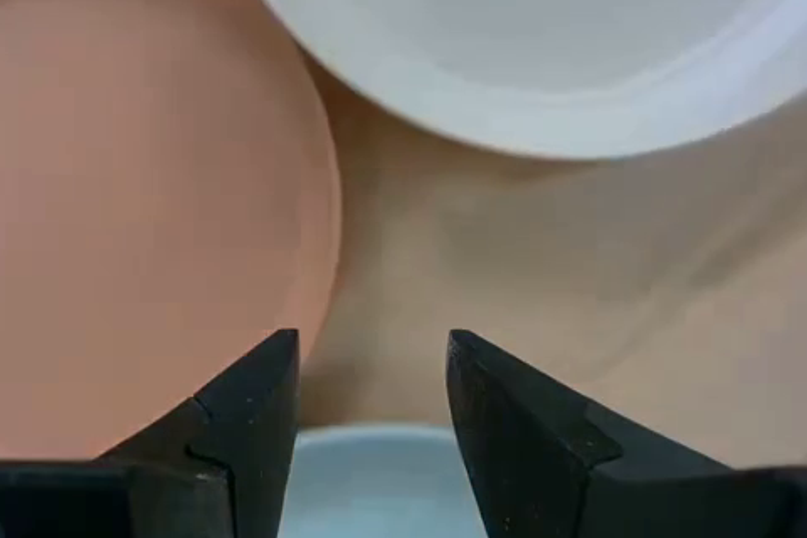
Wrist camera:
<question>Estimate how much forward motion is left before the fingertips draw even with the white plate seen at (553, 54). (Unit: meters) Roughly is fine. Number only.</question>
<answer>0.08</answer>
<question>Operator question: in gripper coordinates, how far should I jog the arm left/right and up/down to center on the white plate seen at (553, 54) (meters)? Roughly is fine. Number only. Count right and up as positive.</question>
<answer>0.06, 0.06</answer>
